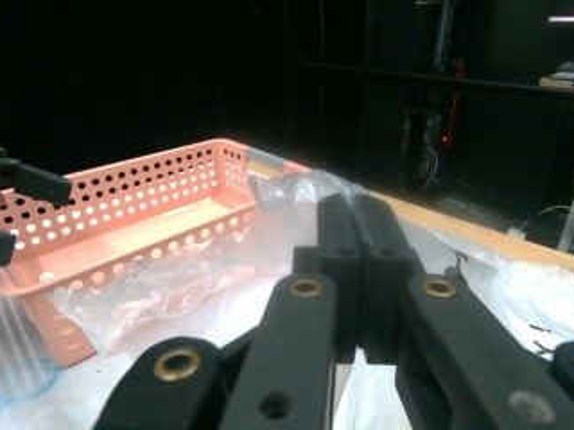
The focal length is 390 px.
- What's the distance from my viewpoint to the surface at (40, 110)? (Unit: m)
- Around 1.08 meters.
- What's the distance from my viewpoint to the surface at (155, 162)? (Unit: m)
- Around 0.51 meters.
- What's the distance from my viewpoint to the surface at (155, 83)? (Unit: m)
- Around 1.28 meters.
- What's the distance from my viewpoint to the surface at (515, 18)? (Unit: m)
- Around 1.67 meters.
- What's the distance from my viewpoint to the surface at (165, 85)? (Unit: m)
- Around 1.30 meters.
